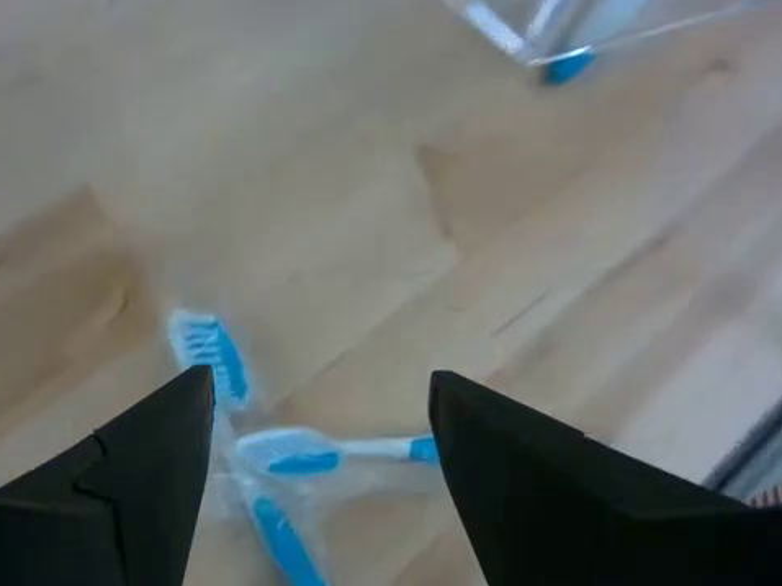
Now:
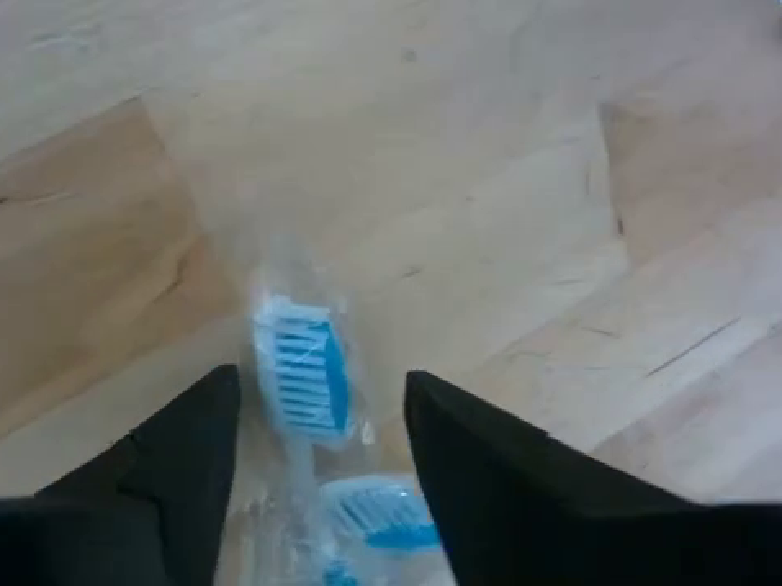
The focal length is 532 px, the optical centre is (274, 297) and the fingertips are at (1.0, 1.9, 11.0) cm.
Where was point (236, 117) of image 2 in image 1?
[155, 187]
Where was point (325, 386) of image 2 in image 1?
[222, 367]
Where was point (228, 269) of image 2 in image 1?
[156, 294]
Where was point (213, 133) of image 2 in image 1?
[140, 202]
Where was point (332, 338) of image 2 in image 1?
[224, 333]
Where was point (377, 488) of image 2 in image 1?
[281, 434]
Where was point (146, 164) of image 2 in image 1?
[95, 230]
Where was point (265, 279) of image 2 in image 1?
[182, 298]
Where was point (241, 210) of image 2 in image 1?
[163, 252]
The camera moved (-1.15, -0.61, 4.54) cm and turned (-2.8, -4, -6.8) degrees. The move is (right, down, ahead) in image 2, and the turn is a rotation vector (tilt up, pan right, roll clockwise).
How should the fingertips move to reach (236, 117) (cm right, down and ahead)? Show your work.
Same point in image 1: (155, 187)
Lens distortion: small
Without the rotation = (155, 187) rotated by (2.8, 4, 6.8) degrees = (208, 150)
Disparity in y = 150 - 117 = 33 px
Pixels from centre = 150 - 297 = -147 px
Depth = (focal length * move down - pixels from centre * move ahead) / disparity = (532 * (-0.61) - (-147) * 4.54) / 33 = (-324.52 - (-667.38)) / 33 = 342.86 / 33 = 10.4 cm
Right of the camera = (x - centre x) * depth / focal length = (236 - 274) * 10.4 / 532 = -0.7 cm
Down from the camera = (y - centre y) * depth / focal length = (117 - 297) * 10.4 / 532 = -3.5 cm
Offset = (right, down, depth) - fingertips = (-0.7, -3.5, 10.4) - (1.0, 1.9, 11.0) = (-1.7, -5.4, -0.6) cm
Would closing now pinch that exact spot? no
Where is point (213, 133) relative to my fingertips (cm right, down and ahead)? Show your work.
Same point in image 1: (140, 202)
Lens distortion: small
Without the rotation = (140, 202) rotated by (2.8, 4, 6.8) degrees = (191, 163)
Disparity in y = 163 - 133 = 30 px
Pixels from centre = 163 - 297 = -134 px
Depth = (focal length * move down - pixels from centre * move ahead) / disparity = (532 * (-0.61) - (-134) * 4.54) / 30 = (-324.52 - (-608.36)) / 30 = 283.84 / 30 = 9.5 cm
Right of the camera = (x - centre x) * depth / focal length = (213 - 274) * 9.5 / 532 = -1.1 cm
Down from the camera = (y - centre y) * depth / focal length = (133 - 297) * 9.5 / 532 = -2.9 cm
Offset = (right, down, depth) - fingertips = (-1.1, -2.9, 9.5) - (1.0, 1.9, 11.0) = (-2.1, -4.8, -1.5) cm
Would closing now pinch that exact spot? no
